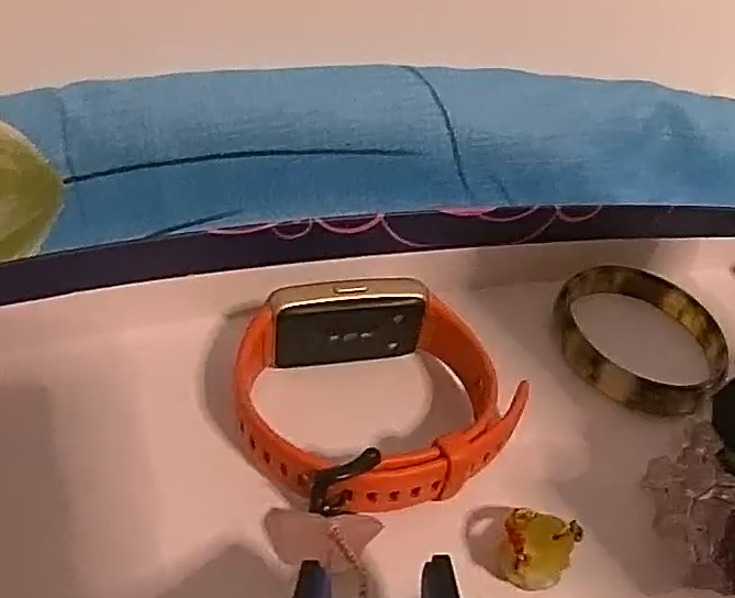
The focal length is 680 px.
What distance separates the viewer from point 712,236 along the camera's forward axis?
0.791ft

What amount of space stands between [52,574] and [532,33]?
26.3 cm

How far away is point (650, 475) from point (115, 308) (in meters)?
0.153

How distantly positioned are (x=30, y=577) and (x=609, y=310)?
0.628ft

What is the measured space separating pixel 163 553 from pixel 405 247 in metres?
0.113

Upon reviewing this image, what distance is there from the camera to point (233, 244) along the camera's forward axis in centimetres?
18.6

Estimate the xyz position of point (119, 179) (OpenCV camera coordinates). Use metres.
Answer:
(-0.089, -0.046, 0.233)

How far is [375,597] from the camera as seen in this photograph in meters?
0.135

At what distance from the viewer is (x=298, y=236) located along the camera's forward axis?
7.52 inches

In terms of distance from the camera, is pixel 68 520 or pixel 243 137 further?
pixel 243 137

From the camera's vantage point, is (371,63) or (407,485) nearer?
(407,485)

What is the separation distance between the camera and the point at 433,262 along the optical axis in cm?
20.9

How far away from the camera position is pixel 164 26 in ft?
0.746

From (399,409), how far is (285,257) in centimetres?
5.4

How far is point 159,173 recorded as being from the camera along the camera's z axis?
23.6 centimetres

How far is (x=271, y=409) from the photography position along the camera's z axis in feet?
0.562

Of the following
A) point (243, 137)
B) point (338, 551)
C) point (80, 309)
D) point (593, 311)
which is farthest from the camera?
point (243, 137)

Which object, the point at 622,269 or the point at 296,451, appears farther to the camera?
the point at 622,269

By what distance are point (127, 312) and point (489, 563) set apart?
11.7 cm

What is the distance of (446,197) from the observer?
26.9 cm

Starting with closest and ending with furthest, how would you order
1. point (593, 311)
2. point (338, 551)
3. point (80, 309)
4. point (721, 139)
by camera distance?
point (338, 551) → point (80, 309) → point (593, 311) → point (721, 139)

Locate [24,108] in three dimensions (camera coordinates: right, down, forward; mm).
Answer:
(-122, -73, 216)

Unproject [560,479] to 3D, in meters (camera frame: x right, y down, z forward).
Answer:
(0.050, 0.046, 0.165)
